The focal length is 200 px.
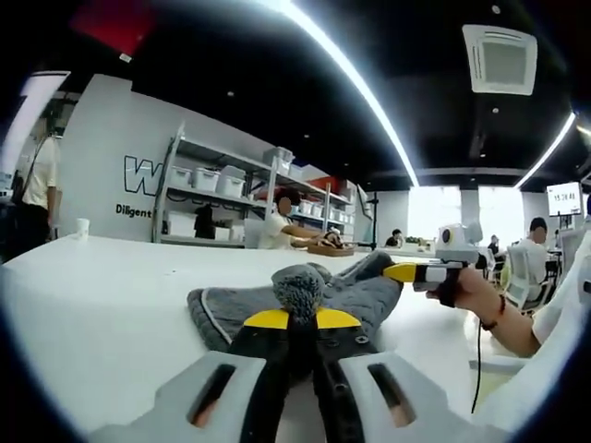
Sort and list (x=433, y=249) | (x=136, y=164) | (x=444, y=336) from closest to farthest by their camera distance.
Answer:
(x=444, y=336) < (x=136, y=164) < (x=433, y=249)

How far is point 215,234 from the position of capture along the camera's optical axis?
8.240 feet

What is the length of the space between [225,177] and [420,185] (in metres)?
5.072

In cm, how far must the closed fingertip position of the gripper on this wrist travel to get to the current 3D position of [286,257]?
94.4

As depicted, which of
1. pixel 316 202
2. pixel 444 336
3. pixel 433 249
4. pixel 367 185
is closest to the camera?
pixel 444 336

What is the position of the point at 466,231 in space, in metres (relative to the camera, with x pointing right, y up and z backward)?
(0.277, -0.016, -0.232)

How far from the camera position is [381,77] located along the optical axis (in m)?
1.826

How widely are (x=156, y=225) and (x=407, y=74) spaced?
349.8 cm

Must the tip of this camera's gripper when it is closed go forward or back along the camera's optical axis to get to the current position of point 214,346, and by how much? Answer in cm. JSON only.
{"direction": "forward", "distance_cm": 3.0}

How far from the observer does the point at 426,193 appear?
471.1cm

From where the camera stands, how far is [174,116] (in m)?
2.124

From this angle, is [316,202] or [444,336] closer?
[444,336]

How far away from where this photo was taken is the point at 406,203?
16.292ft

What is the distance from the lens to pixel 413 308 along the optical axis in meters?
0.322

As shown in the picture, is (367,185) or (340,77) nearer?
(340,77)

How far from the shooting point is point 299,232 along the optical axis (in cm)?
170.1

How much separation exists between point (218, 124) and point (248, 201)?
1480 millimetres

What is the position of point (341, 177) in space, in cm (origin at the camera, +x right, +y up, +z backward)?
(117.5, 119.9, -521.1)

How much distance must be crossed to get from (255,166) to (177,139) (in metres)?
1.244

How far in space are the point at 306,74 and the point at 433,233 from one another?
15.940 ft

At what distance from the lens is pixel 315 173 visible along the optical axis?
4.708 m

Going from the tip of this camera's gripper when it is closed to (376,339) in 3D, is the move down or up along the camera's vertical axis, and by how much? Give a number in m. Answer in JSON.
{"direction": "down", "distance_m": 0.110}

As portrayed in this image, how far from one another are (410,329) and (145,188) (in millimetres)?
2837

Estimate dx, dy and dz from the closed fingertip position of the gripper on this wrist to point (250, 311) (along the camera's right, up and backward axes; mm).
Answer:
(-62, -71, -115)

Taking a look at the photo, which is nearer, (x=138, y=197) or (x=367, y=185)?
(x=138, y=197)

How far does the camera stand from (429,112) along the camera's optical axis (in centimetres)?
223.3

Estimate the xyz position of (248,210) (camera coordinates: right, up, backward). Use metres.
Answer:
(-0.826, 0.173, -3.190)
